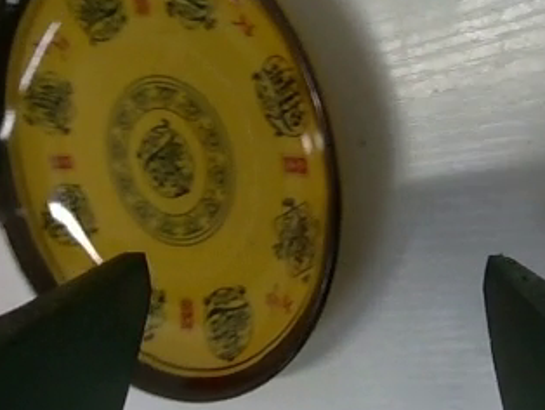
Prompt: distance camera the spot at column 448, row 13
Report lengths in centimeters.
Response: ~15.6 cm

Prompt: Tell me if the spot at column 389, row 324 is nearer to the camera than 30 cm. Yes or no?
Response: yes

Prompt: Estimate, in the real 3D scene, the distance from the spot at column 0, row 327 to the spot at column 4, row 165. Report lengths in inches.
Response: ~6.6 in

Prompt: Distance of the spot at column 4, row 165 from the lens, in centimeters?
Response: ~25.8 cm

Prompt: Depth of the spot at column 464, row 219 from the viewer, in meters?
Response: ~0.167 m

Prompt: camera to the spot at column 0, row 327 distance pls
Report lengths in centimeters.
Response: ~10.4 cm

